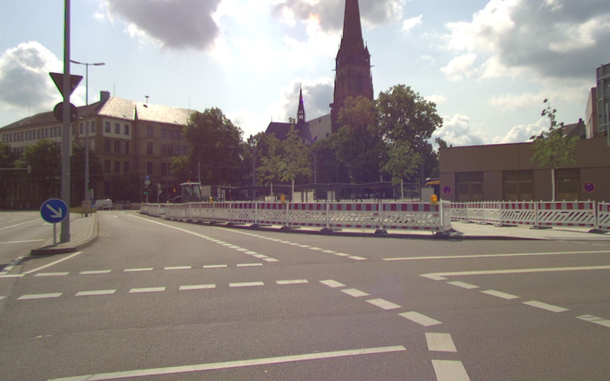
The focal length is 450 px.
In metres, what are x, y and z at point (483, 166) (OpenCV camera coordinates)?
(11.76, -1.54, 29.40)

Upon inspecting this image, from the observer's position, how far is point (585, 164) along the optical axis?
2650cm

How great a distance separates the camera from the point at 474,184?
30006mm

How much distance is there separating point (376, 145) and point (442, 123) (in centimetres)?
1148

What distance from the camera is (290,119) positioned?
86.0ft

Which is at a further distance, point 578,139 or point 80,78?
point 578,139

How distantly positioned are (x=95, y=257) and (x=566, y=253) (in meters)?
10.4

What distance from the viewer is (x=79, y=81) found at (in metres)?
12.8

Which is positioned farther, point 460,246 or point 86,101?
point 86,101

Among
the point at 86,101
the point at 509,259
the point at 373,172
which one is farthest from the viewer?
the point at 373,172

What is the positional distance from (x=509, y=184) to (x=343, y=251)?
2176 cm

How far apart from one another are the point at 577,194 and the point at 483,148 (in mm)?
6105

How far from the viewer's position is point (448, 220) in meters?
17.5

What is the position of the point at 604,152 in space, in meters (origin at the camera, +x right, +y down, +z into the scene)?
(17.59, -2.15, 25.99)

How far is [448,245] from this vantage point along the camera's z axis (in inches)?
487

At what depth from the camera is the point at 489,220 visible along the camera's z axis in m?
21.4

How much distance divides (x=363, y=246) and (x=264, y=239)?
4081 mm

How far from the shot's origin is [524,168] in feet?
92.4

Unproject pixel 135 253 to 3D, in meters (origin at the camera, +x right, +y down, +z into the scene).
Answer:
(-3.96, 1.42, 10.76)

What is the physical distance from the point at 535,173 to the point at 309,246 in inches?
844

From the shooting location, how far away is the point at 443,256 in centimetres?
984

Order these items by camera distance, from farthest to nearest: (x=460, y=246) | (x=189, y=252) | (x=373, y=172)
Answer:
(x=373, y=172)
(x=460, y=246)
(x=189, y=252)

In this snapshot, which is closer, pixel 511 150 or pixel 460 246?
pixel 460 246
